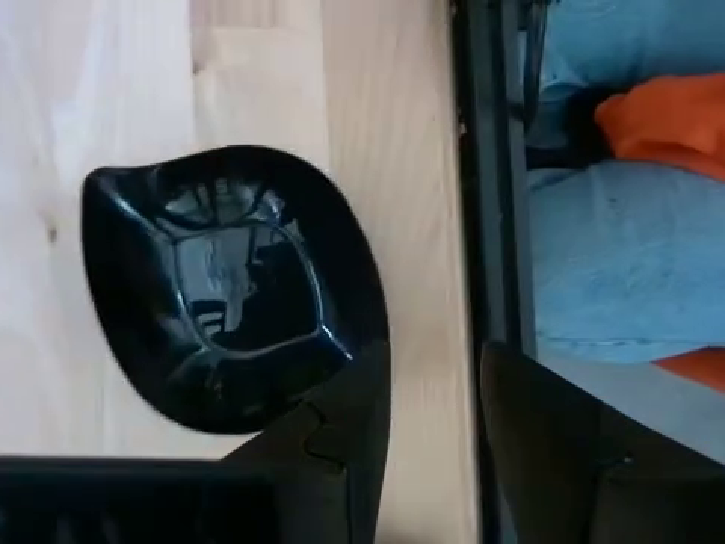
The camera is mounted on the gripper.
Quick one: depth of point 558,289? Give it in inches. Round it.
17 inches

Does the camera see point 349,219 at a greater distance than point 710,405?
No

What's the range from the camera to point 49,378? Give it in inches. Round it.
7 inches

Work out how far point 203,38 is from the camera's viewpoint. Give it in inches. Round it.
7 inches

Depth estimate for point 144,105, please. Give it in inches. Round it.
7 inches

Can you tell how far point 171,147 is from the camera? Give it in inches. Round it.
7 inches

